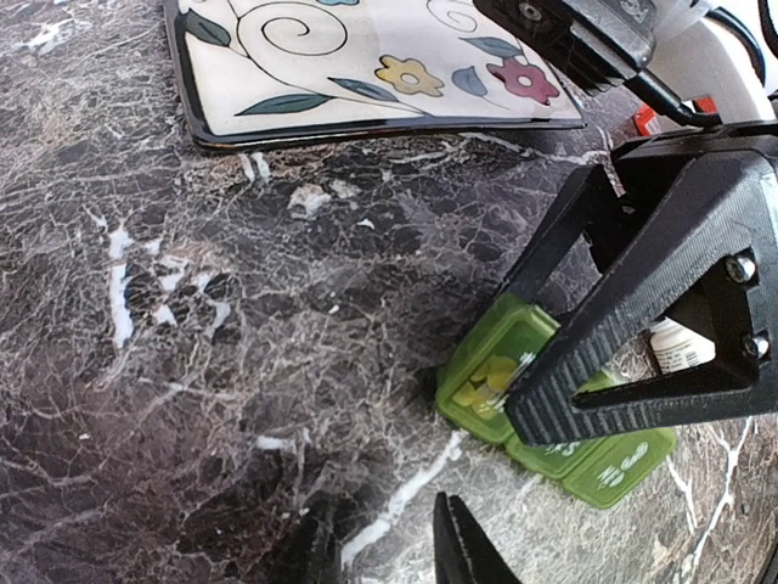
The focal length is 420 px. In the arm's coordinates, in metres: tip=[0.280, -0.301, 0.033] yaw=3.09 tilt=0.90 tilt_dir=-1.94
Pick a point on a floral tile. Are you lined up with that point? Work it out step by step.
Floral tile: pixel (274, 72)
Spot straight below the gripper: (360, 507)
Gap right in the picture ≈ -0.043 m
Gap up in the picture ≈ 0.153 m
Picture right, in the arm's axes = (cos(yaw), sin(yaw)) = (cos(3.09), sin(3.09)) = (-0.999, 0.052)
Picture up, in the arm's axes = (-sin(yaw), cos(yaw)) = (-0.052, -0.999)
Move = gap right · picture right + gap up · picture up = -0.043 · (-0.999, 0.052) + 0.153 · (-0.052, -0.999) = (0.035, -0.155) m
Target = tip + move = (0.280, -0.301) + (0.035, -0.155) = (0.315, -0.456) m
Length of the move = √(0.035² + (-0.155)²) = 0.159 m
Lined up (within 0.02 m)? 0.159 ≥ 0.02, so no
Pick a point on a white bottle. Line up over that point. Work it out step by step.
White bottle: pixel (678, 347)
Spot straight below the gripper: (360, 507)
Gap right in the picture ≈ 0.148 m
Gap up in the picture ≈ 0.054 m
Picture right, in the arm's axes = (cos(yaw), sin(yaw)) = (cos(3.09), sin(3.09)) = (-0.999, 0.052)
Picture up, in the arm's axes = (-sin(yaw), cos(yaw)) = (-0.052, -0.999)
Move = gap right · picture right + gap up · picture up = 0.148 · (-0.999, 0.052) + 0.054 · (-0.052, -0.999) = (-0.151, -0.046) m
Target = tip + move = (0.280, -0.301) + (-0.151, -0.046) = (0.129, -0.347) m
Length of the move = √((-0.151)² + (-0.046)²) = 0.158 m
Lined up before moving (within 0.02 m)? 0.158 ≥ 0.02, so no
